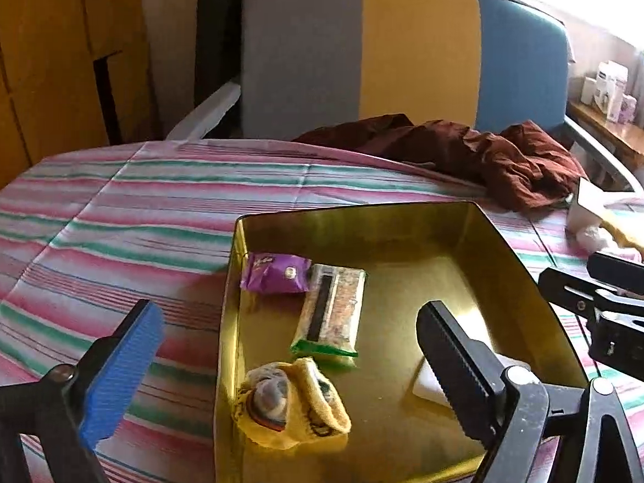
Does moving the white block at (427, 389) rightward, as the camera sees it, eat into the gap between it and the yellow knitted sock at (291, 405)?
No.
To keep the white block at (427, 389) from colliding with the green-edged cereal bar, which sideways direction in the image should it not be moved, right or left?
Left.
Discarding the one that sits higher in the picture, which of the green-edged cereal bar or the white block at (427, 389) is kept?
The white block.
